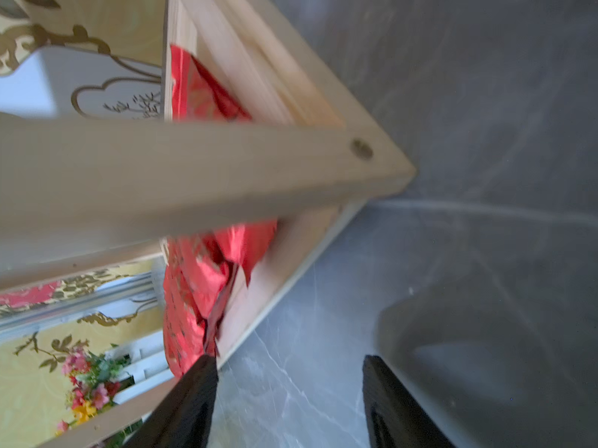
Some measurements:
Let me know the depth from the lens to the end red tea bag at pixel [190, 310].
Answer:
approx. 16.2 centimetres
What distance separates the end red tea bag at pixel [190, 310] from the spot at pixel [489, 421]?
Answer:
approx. 15.4 centimetres
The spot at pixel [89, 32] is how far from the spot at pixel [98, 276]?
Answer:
approx. 52.9 centimetres
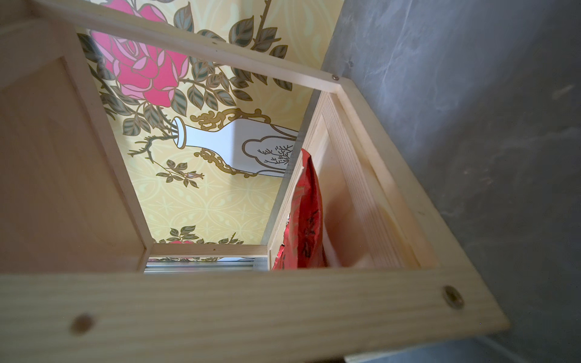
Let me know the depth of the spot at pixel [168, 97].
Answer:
approx. 32.3 centimetres
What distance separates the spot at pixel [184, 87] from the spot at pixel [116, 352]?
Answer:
approx. 35.0 centimetres
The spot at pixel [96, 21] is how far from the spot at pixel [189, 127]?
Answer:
approx. 24.2 centimetres
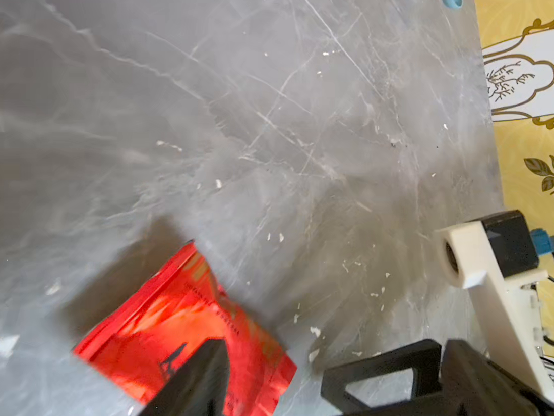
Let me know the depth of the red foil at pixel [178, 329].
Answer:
approx. 16.5 centimetres
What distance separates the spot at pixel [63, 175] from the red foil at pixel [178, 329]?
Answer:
approx. 7.7 centimetres
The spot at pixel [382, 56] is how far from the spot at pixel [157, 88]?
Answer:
approx. 21.3 centimetres
